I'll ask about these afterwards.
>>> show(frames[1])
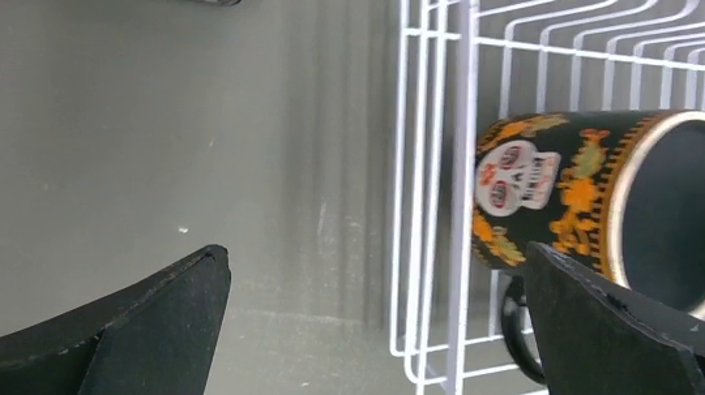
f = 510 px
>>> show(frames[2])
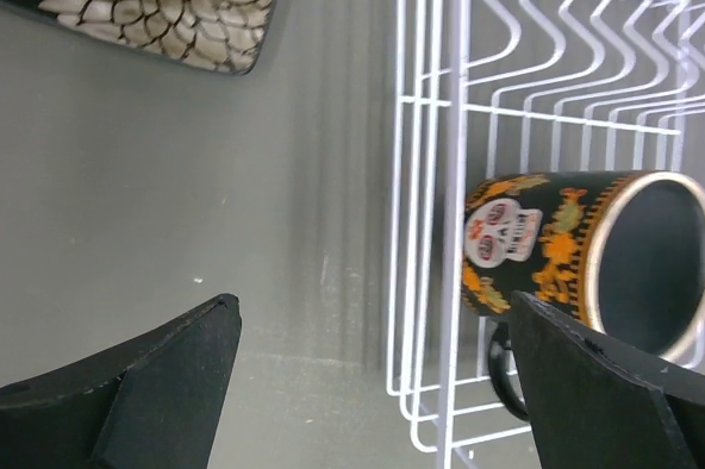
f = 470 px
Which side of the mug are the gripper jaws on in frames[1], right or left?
left
